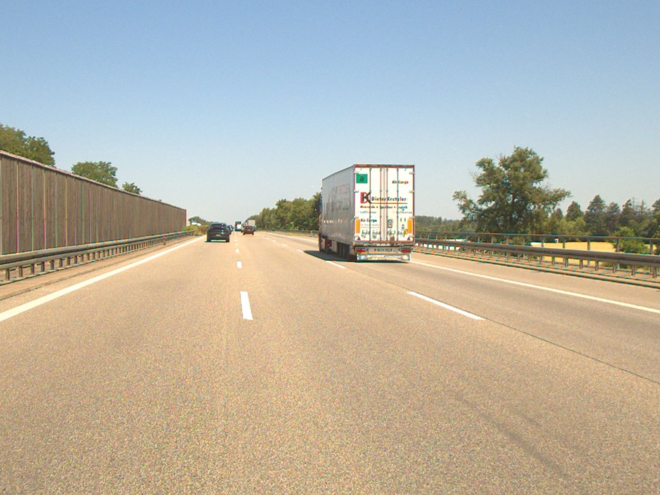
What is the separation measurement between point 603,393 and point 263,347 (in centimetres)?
432

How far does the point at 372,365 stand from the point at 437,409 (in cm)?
230

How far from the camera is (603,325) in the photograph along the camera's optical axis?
14084mm

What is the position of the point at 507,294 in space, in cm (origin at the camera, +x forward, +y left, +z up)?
(2017, -392, -98)

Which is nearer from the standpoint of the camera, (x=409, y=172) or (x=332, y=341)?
(x=332, y=341)

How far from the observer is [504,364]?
9.95m

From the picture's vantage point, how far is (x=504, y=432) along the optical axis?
675 cm

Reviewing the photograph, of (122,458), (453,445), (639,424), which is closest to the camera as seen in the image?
(122,458)

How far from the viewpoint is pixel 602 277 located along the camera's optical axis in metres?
27.0

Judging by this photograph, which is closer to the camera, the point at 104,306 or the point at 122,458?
the point at 122,458

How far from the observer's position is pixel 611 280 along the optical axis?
25.8 m

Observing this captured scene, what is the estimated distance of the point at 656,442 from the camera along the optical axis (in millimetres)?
6430

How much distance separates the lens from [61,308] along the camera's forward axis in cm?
1558

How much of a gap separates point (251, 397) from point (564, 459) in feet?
9.62

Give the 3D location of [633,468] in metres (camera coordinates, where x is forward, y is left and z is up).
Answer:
(5.83, -1.90, -1.32)

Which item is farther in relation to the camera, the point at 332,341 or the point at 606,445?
the point at 332,341

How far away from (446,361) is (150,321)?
18.0ft

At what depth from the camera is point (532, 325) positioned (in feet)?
45.4

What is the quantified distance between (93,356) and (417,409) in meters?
4.37

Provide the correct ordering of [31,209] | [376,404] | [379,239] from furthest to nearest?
[379,239] → [31,209] → [376,404]

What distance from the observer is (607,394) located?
829 cm

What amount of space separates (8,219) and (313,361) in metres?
18.3

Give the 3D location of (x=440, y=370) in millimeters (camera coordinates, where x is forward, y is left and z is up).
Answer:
(9488, -1142, -1217)
